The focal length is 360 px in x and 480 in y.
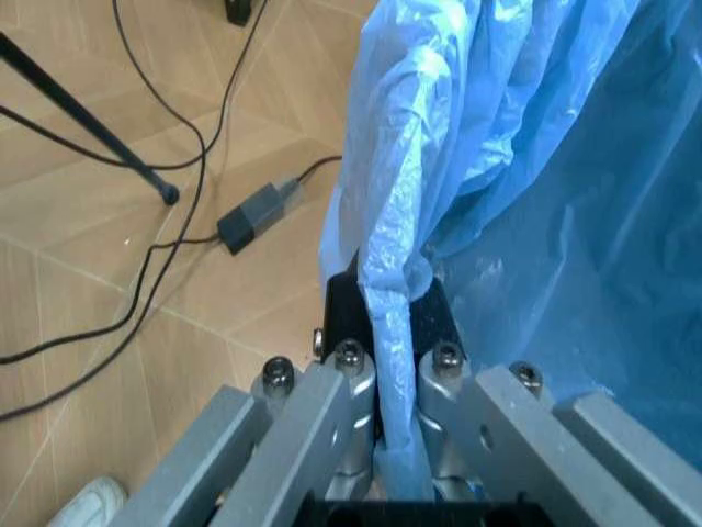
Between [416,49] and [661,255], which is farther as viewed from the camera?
[661,255]

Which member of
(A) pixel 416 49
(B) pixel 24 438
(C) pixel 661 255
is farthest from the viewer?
(B) pixel 24 438

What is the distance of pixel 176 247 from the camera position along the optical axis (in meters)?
0.680

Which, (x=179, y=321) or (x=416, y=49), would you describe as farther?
(x=179, y=321)

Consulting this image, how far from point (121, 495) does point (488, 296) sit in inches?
21.85

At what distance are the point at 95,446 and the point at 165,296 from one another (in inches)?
7.91

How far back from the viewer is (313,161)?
2.560ft

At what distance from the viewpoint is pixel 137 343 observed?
60.7 cm

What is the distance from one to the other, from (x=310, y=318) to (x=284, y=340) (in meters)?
0.055

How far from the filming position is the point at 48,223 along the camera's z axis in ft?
2.240

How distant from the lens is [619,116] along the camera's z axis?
19.0 centimetres

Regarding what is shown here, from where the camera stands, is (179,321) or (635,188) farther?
(179,321)

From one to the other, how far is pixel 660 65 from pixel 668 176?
0.042m

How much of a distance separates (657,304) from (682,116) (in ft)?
0.243

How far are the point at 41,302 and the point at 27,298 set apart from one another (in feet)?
0.080

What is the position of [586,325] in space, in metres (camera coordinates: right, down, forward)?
(0.142, 0.028, 0.214)

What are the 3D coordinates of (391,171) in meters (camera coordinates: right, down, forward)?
(0.011, -0.019, 0.100)

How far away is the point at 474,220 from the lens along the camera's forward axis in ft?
0.663

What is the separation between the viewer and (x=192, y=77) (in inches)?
33.84

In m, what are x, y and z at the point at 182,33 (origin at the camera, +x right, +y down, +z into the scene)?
(-0.438, -0.447, 0.920)

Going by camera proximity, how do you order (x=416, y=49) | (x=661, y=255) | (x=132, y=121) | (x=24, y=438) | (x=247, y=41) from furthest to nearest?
(x=247, y=41) > (x=132, y=121) > (x=24, y=438) > (x=661, y=255) > (x=416, y=49)

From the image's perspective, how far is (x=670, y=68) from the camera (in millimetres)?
169

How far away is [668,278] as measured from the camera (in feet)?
0.627
